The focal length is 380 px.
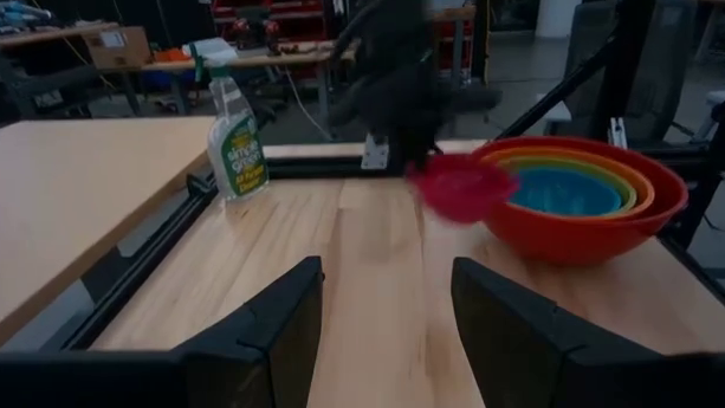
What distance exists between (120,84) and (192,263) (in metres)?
3.89

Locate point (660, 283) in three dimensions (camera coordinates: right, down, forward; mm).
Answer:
(368, 98, 468)

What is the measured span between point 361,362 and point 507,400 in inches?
13.72

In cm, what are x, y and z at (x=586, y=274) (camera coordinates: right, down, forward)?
(28.7, 9.1, 48.9)

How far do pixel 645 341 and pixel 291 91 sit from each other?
11.601 ft

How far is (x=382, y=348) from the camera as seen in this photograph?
16.27 inches

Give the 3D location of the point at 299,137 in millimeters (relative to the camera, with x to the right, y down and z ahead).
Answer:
(-522, -550, 3193)

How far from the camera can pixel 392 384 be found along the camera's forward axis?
0.38 metres

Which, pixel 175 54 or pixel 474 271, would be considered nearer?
pixel 474 271

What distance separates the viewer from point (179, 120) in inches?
40.92

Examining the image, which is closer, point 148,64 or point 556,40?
point 148,64

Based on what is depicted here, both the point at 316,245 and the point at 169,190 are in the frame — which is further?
the point at 169,190

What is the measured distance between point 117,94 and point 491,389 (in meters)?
4.47

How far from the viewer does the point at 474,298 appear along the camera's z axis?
8.9 centimetres

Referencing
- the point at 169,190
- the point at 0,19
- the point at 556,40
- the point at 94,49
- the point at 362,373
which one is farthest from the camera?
the point at 556,40

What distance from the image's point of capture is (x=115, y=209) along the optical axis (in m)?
0.64

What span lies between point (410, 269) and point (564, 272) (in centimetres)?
19.9

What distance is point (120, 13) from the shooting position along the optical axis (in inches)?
136.34

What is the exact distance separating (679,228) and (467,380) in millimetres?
633

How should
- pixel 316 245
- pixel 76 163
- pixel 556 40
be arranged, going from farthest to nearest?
pixel 556 40
pixel 76 163
pixel 316 245

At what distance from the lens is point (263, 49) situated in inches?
109.93

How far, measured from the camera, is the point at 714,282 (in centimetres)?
46.2

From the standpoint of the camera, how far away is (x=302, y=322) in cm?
7.9
